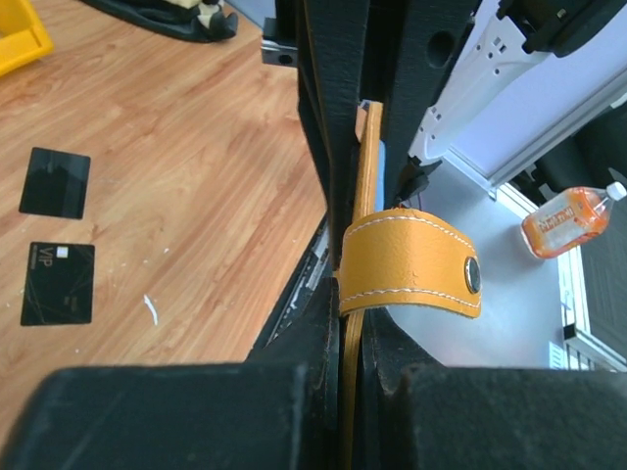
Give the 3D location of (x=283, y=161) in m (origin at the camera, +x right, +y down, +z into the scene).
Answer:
(-0.043, -0.111, 0.644)

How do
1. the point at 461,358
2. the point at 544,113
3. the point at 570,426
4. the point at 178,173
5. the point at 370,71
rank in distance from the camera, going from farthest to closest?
the point at 544,113 → the point at 461,358 → the point at 178,173 → the point at 370,71 → the point at 570,426

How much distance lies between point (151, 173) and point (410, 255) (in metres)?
0.495

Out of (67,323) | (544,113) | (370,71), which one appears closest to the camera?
(370,71)

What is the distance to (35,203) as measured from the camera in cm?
45.0

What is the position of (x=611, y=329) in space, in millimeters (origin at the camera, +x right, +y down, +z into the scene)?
(1815, 576, 2381)

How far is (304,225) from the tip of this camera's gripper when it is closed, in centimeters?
45.1

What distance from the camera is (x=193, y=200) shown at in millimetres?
536

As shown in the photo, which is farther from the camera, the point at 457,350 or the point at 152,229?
the point at 457,350

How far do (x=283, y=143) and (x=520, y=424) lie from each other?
0.654 meters

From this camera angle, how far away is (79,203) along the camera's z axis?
469 mm

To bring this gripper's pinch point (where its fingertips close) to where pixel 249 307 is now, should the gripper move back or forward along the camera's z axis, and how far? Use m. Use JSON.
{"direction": "forward", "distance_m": 0.349}

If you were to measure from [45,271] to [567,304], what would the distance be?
2.888ft

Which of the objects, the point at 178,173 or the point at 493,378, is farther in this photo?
the point at 178,173

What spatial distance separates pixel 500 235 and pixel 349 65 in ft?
2.622

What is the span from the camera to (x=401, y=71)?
0.122 m

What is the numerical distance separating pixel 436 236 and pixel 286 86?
0.697 m

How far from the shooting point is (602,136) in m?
2.274

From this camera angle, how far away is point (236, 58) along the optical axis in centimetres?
71.1

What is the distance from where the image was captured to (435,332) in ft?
2.009

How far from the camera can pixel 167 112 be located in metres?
0.586

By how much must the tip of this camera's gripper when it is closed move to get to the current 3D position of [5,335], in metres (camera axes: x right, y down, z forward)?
(-0.275, 0.066, 0.234)

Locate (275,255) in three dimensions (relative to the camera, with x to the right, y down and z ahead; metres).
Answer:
(-0.047, 0.026, 0.552)

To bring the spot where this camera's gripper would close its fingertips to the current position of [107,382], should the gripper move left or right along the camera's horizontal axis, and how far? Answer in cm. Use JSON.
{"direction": "left", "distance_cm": 3.0}

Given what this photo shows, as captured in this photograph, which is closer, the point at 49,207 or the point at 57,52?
the point at 49,207

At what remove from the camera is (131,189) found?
0.505 metres

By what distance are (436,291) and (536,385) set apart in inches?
2.24
